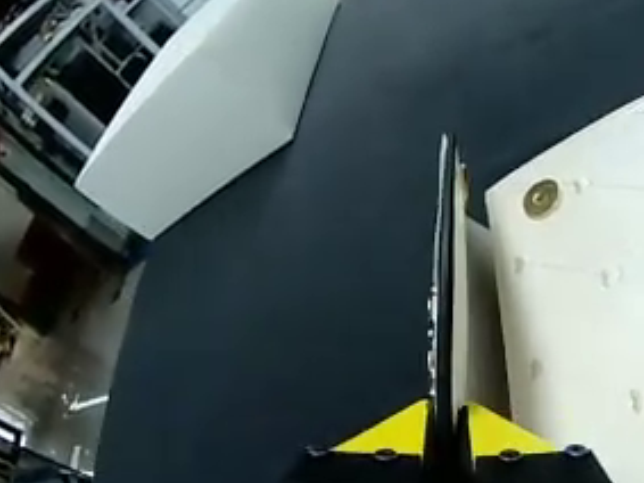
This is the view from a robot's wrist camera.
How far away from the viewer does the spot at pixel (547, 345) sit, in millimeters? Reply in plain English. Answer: Relative to the camera, the spot at pixel (547, 345) sits at a depth of 146 millimeters.
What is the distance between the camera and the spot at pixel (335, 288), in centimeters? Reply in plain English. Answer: The distance between the lens and the spot at pixel (335, 288) is 33.6 centimeters.
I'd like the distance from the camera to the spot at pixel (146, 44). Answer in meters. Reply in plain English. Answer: Along the camera's viewing axis, the spot at pixel (146, 44) is 3.709 meters out.
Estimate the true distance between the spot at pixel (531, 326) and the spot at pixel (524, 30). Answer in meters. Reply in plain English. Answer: Going straight from the spot at pixel (531, 326) to the spot at pixel (524, 30) covers 0.302 meters.
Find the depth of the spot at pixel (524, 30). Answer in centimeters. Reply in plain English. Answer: The depth of the spot at pixel (524, 30) is 35.2 centimeters.
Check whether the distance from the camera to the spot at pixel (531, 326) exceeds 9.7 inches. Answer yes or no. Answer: no
